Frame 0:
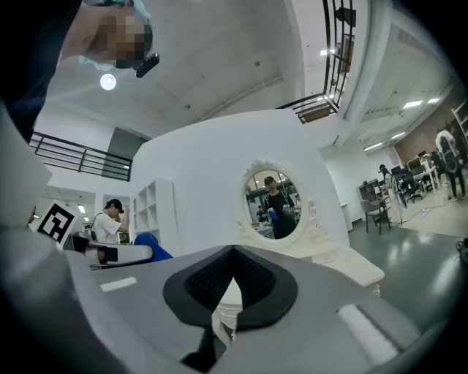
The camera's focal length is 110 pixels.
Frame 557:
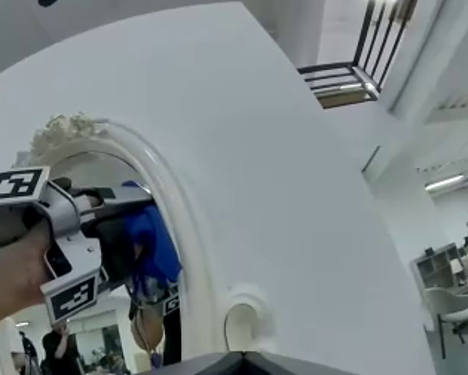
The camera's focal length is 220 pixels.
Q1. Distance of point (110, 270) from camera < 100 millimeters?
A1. Nope.

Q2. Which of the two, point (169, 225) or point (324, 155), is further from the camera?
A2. Point (324, 155).

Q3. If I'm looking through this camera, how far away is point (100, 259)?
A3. Around 189 millimeters.

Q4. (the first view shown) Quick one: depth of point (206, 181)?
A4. Around 1173 millimeters.

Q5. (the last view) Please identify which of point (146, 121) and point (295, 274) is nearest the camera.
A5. Point (295, 274).

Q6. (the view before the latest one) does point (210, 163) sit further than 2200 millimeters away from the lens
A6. Nope.

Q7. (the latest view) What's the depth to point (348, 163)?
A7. Around 332 millimeters.

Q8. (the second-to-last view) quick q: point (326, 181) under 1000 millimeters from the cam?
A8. Yep.

